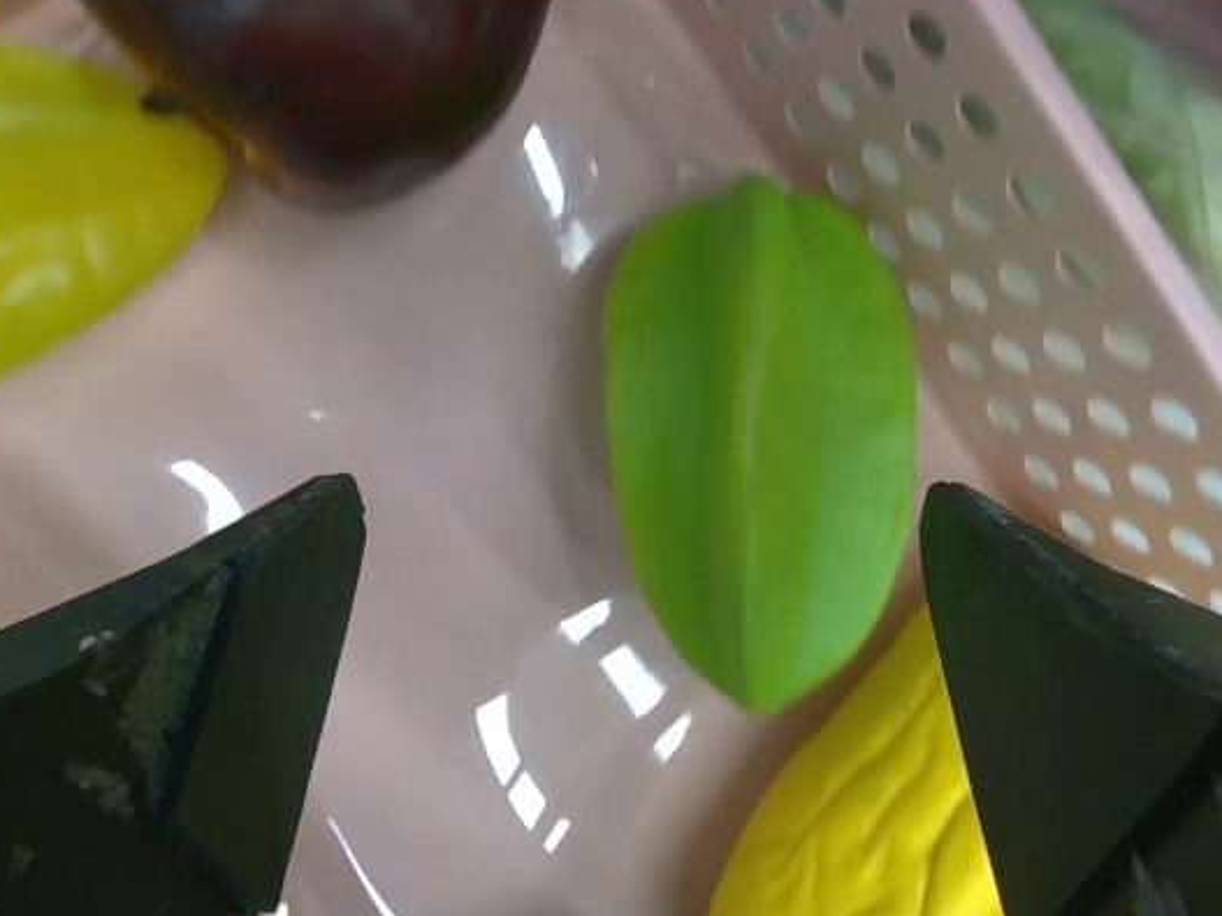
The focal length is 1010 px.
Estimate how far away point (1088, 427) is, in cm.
18.7
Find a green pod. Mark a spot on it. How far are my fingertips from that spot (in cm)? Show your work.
Where the fingertips would meet: pixel (633, 511), depth ≈ 14.9 cm
Green pod: pixel (757, 321), depth ≈ 16.8 cm
Ahead = object depth - fingertip depth = 16.8 - 14.9 = 1.9 cm
Right of the fingertips ≈ 2.1 cm
Down from the fingertips ≈ -2.9 cm
Straight-line distance = sqrt(ahead^2 + right^2 + down^2) = sqrt(1.9^2 + 2.1^2 + (-2.9)^2) = 4.1 cm
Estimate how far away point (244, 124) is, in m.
0.147
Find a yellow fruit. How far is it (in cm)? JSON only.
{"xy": [859, 854], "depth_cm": 18.4}
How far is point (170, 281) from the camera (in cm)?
19.5
